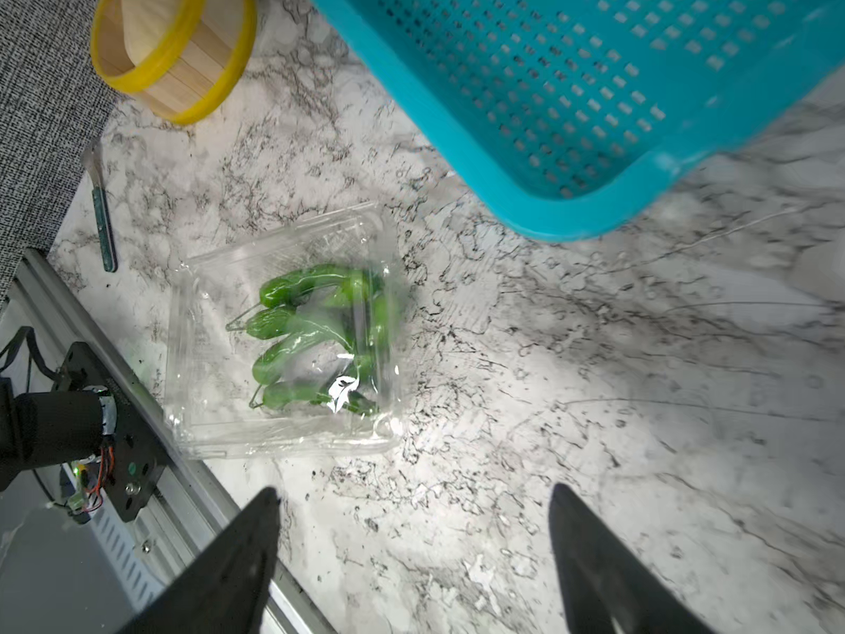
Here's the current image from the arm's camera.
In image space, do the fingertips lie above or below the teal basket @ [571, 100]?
Below.
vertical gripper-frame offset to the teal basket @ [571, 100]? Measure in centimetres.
Up by 9.6 cm.
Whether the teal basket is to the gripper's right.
Yes.
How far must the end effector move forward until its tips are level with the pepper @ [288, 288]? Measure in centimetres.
Approx. 17.6 cm.
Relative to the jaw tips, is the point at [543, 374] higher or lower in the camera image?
Higher.
